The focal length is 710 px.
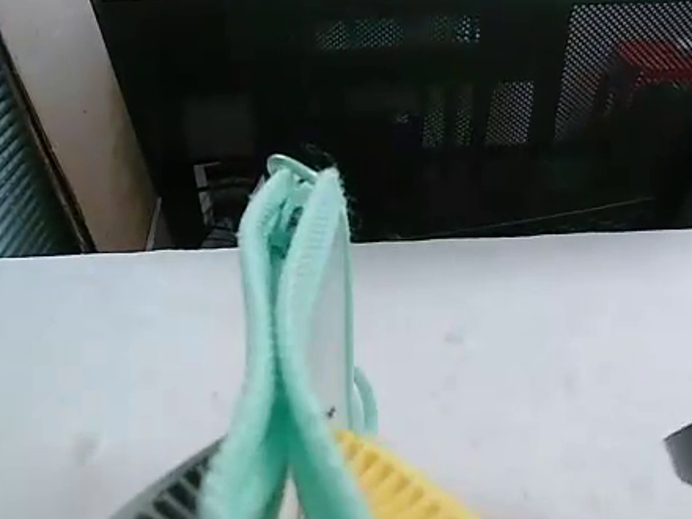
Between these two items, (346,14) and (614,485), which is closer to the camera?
(614,485)

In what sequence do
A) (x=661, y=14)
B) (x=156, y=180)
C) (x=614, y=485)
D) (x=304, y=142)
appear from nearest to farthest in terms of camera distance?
1. (x=614, y=485)
2. (x=661, y=14)
3. (x=304, y=142)
4. (x=156, y=180)

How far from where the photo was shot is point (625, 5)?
0.51m

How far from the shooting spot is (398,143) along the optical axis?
634 millimetres

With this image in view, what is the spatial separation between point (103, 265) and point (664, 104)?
1.544ft

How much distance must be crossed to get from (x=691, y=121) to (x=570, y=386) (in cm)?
33.2

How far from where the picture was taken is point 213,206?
1.59 m

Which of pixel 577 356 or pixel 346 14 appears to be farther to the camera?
pixel 346 14

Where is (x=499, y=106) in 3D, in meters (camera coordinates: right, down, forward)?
(0.127, -0.126, 0.597)

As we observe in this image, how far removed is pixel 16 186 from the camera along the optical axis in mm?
1037

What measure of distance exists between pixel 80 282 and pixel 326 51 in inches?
10.13

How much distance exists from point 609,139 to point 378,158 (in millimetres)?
201

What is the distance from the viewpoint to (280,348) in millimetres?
123

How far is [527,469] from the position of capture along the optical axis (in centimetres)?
35.4

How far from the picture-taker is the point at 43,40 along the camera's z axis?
1.01 metres

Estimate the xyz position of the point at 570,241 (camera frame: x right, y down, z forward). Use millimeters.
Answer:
(167, -13, 535)

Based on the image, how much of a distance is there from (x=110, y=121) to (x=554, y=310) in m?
0.95

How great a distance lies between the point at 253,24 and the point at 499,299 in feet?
0.93

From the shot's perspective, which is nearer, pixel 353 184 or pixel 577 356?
pixel 577 356

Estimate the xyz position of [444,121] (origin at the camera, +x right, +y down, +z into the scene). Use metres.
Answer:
(0.084, -0.117, 0.612)

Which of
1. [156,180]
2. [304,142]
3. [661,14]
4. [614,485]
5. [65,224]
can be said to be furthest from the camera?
[156,180]

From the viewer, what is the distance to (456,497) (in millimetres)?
340

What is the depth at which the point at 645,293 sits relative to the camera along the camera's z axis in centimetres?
47.7
